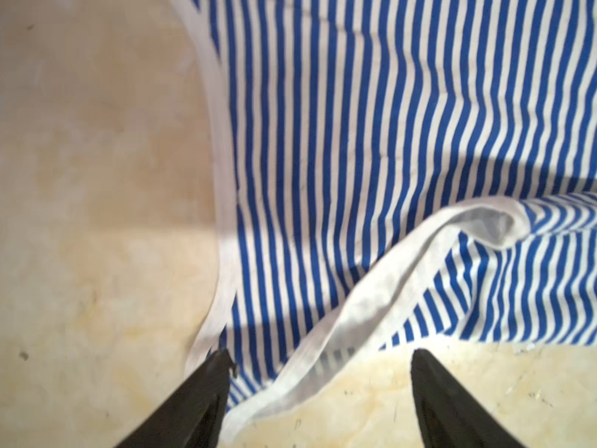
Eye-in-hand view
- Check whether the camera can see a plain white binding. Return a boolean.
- true
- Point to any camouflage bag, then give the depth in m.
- not in frame
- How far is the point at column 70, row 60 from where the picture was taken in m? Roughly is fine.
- approx. 0.15 m
